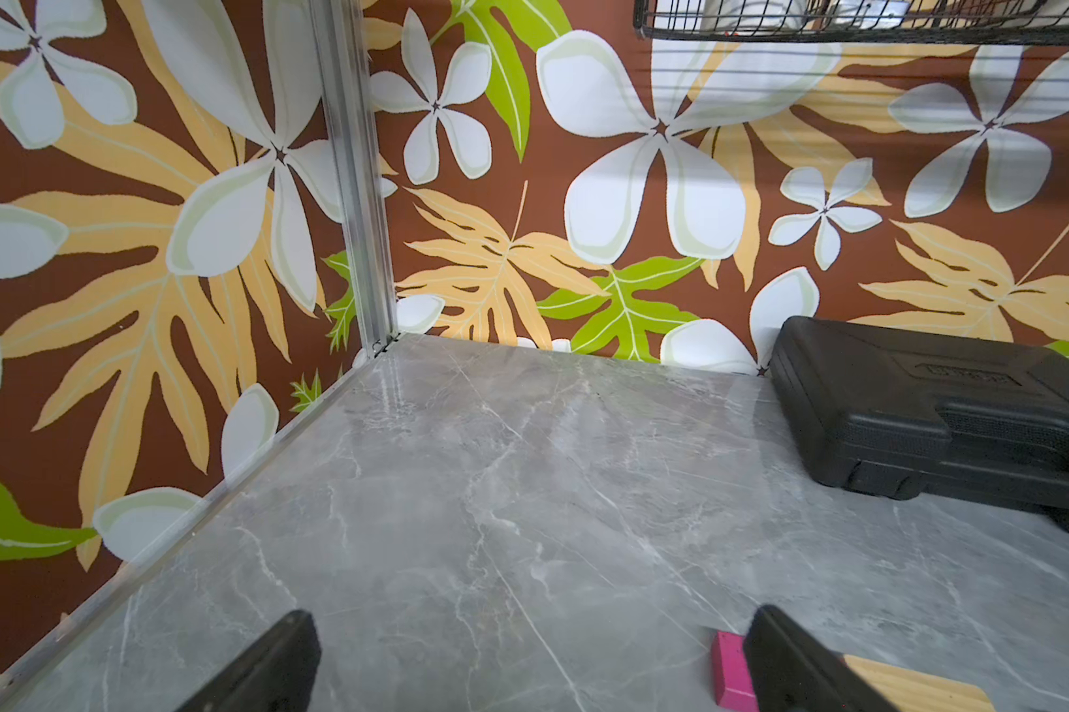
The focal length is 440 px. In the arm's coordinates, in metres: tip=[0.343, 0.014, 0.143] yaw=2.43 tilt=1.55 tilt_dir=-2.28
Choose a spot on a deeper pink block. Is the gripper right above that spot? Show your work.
Deeper pink block: pixel (735, 692)
Spot straight below the gripper: below the picture
Offset right in the picture ≈ 0.101 m
Offset up in the picture ≈ 0.056 m
Picture right, in the arm's axes = (cos(yaw), sin(yaw)) = (cos(2.43), sin(2.43)) = (-0.757, 0.653)
Picture up, in the arm's axes = (-sin(yaw), cos(yaw)) = (-0.653, -0.757)
Move = offset right × picture right + offset up × picture up = 0.101 × (-0.757, 0.653) + 0.056 × (-0.653, -0.757) = (-0.113, 0.024) m
New position = tip + move = (0.343, 0.014) + (-0.113, 0.024) = (0.230, 0.038) m
Length of the move = √((-0.113)² + 0.024²) = 0.116 m
Lined up (within 0.02 m)? 0.116 ≥ 0.02, so no
